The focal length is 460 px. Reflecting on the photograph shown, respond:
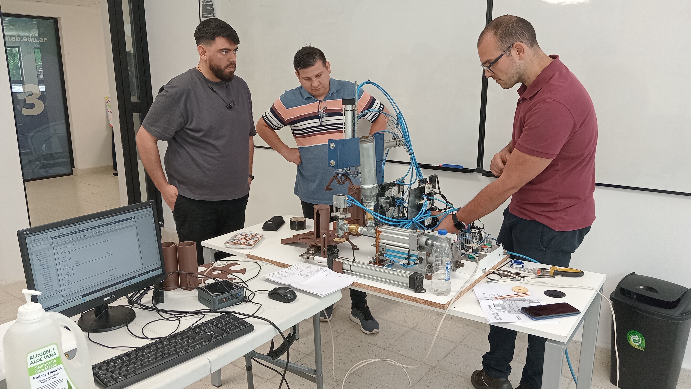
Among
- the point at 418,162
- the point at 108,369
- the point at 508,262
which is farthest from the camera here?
the point at 418,162

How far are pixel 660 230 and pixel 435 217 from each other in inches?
52.9

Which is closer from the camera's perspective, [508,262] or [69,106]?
[508,262]

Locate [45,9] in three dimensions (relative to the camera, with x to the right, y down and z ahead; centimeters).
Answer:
(-467, -288, 715)

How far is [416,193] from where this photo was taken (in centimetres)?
201

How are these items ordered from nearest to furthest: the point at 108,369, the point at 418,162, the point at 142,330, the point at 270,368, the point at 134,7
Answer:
the point at 108,369 → the point at 142,330 → the point at 270,368 → the point at 418,162 → the point at 134,7

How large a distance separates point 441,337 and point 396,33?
78.7 inches

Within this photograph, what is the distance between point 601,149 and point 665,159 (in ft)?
0.97

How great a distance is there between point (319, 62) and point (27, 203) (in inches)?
124

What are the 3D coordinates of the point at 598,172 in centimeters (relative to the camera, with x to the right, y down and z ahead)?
(141, -12, 256)

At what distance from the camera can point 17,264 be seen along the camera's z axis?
148 inches

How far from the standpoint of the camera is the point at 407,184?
2.16 meters

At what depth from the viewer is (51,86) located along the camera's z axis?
7.47 m

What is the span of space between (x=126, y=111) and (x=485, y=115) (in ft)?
11.6

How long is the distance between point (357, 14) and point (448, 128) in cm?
104

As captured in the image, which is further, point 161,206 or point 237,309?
point 161,206

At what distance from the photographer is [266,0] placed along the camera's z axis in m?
3.69

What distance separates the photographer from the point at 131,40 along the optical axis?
181 inches

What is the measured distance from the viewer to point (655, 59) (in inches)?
90.8

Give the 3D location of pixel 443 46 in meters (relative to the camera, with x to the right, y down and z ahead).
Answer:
(0.61, -0.92, 2.88)

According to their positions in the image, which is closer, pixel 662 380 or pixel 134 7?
pixel 662 380

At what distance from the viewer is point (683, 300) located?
220 cm

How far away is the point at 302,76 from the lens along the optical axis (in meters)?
2.71
